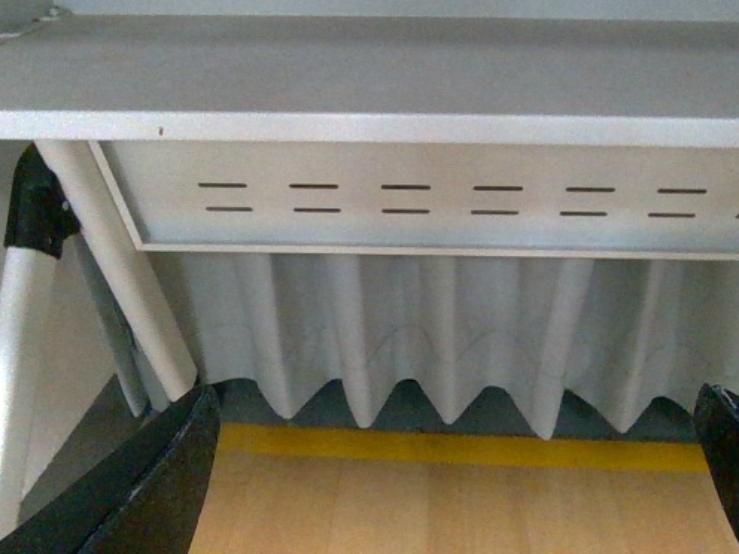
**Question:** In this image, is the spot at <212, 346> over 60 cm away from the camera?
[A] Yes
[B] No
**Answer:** A

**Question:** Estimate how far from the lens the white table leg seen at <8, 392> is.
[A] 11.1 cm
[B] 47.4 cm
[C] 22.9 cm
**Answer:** B

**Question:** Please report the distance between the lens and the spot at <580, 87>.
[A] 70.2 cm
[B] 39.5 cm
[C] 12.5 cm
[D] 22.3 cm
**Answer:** B

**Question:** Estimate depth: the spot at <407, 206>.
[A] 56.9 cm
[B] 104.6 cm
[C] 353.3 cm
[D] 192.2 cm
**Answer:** A

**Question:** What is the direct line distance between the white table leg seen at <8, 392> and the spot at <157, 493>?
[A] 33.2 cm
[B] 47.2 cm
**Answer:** B

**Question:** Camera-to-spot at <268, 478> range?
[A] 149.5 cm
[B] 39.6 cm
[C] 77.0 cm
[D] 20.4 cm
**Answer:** C

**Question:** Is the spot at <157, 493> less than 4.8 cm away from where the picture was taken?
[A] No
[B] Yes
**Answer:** A

